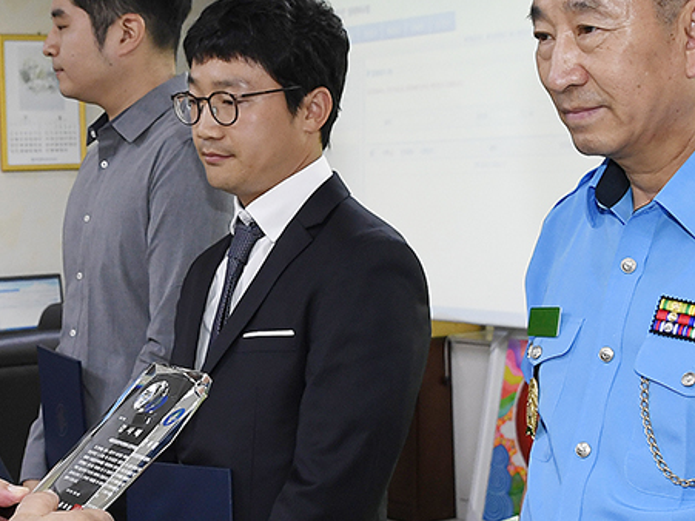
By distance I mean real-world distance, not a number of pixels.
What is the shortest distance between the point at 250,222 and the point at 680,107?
0.79m

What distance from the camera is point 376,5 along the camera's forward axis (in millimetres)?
6521

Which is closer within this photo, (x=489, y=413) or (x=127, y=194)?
(x=127, y=194)

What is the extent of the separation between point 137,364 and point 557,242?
0.93 meters

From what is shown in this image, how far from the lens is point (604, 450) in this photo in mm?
1491

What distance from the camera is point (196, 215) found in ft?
7.94

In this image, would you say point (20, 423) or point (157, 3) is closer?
point (157, 3)

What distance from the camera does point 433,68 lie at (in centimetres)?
626

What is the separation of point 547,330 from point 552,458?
0.53 ft

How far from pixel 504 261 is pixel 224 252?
3.90 meters

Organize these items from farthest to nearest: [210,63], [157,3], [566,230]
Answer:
[157,3]
[210,63]
[566,230]

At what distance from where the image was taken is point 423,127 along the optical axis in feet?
20.9

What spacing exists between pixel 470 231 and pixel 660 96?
4631 mm

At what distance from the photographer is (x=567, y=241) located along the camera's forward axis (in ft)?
5.64

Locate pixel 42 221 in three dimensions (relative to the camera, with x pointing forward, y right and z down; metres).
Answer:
(6.97, -1.58, -0.20)

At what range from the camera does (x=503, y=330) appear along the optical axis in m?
6.06

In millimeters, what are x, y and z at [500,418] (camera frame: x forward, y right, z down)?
(5820, 646, 674)

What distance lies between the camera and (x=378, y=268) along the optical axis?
1949 millimetres

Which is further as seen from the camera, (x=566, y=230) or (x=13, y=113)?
(x=13, y=113)

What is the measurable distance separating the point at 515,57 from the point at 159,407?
187 inches

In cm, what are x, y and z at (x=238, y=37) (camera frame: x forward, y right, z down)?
(215, -17, -34)

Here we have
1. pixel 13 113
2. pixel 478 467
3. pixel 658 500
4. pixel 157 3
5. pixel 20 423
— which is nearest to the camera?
pixel 658 500

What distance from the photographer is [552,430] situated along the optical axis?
62.1 inches
